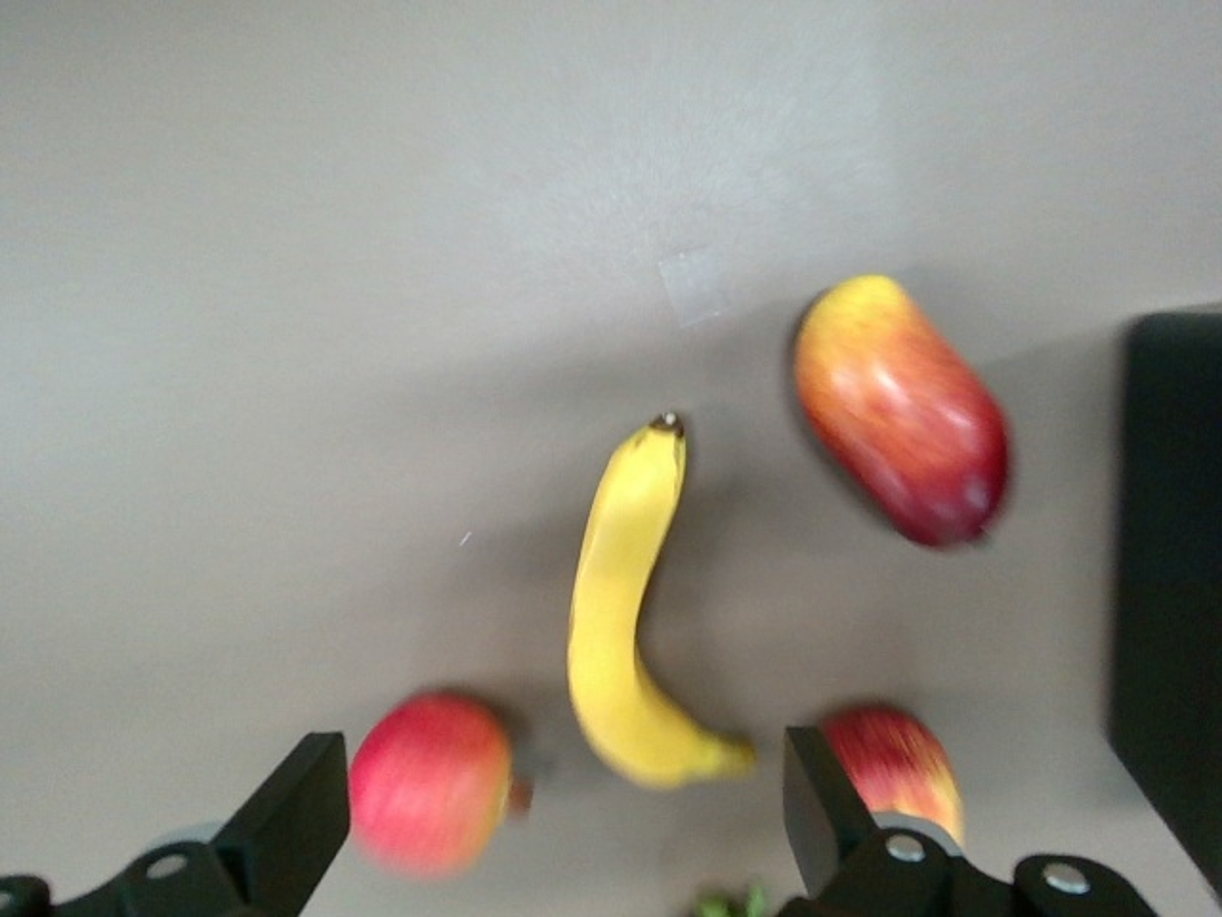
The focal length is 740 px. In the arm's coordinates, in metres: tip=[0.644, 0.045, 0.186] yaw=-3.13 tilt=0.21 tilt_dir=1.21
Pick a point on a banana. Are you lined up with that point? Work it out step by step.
Banana: pixel (638, 730)
Spot straight below the gripper: (620, 508)
Error right in the picture: about 0.007 m
Error up in the picture: about -0.110 m
Picture right, in the arm's axes = (cos(yaw), sin(yaw)) = (cos(-3.13), sin(-3.13)) = (-1.000, -0.012)
Picture up, in the arm's axes = (-sin(yaw), cos(yaw)) = (0.012, -1.000)
Move = error right * picture right + error up * picture up = 0.007 * (-1.000, -0.012) + (-0.110) * (0.012, -1.000) = (-0.008, 0.110) m
Goal = tip + move = (0.644, 0.045) + (-0.008, 0.110) = (0.636, 0.155) m
Distance to move = sqrt((-0.008)^2 + 0.110^2) = 0.110 m
Lined up (within 0.02 m)? 0.110 >= 0.02, so no
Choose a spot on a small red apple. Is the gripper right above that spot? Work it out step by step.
Small red apple: pixel (430, 774)
Spot straight below the gripper: (620, 508)
Error right in the picture: about -0.085 m
Error up in the picture: about -0.119 m
Picture right, in the arm's axes = (cos(yaw), sin(yaw)) = (cos(-3.13), sin(-3.13)) = (-1.000, -0.012)
Picture up, in the arm's axes = (-sin(yaw), cos(yaw)) = (0.012, -1.000)
Move = error right * picture right + error up * picture up = -0.085 * (-1.000, -0.012) + (-0.119) * (0.012, -1.000) = (0.084, 0.120) m
Goal = tip + move = (0.644, 0.045) + (0.084, 0.120) = (0.728, 0.165) m
Distance to move = sqrt(0.084^2 + 0.120^2) = 0.146 m
Lined up (within 0.02 m)? 0.146 >= 0.02, so no
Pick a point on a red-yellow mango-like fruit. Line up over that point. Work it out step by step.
Red-yellow mango-like fruit: pixel (898, 405)
Spot straight below the gripper: (620, 508)
Error right in the picture: about 0.107 m
Error up in the picture: about 0.049 m
Picture right, in the arm's axes = (cos(yaw), sin(yaw)) = (cos(-3.13), sin(-3.13)) = (-1.000, -0.012)
Picture up, in the arm's axes = (-sin(yaw), cos(yaw)) = (0.012, -1.000)
Move = error right * picture right + error up * picture up = 0.107 * (-1.000, -0.012) + 0.049 * (0.012, -1.000) = (-0.106, -0.050) m
Goal = tip + move = (0.644, 0.045) + (-0.106, -0.050) = (0.538, -0.005) m
Distance to move = sqrt((-0.106)^2 + (-0.050)^2) = 0.117 m
Lined up already (within 0.02 m)? 0.117 >= 0.02, so no
